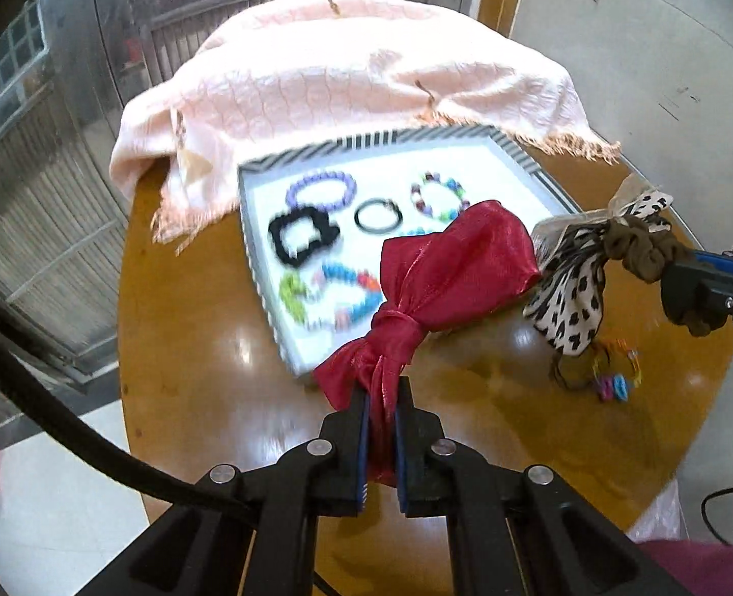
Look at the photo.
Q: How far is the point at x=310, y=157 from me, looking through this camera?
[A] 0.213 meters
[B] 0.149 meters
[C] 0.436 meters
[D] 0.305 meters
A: [D]
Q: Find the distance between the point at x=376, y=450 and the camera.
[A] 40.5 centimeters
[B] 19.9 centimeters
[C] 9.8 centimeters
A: [C]
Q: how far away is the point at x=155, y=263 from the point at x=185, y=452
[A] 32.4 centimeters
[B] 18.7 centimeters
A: [B]
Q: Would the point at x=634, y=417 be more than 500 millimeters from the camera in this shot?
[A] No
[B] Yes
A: [A]
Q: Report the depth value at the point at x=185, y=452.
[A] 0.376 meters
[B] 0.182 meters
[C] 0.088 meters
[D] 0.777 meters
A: [B]
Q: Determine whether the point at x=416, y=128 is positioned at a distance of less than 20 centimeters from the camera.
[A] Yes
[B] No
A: [B]
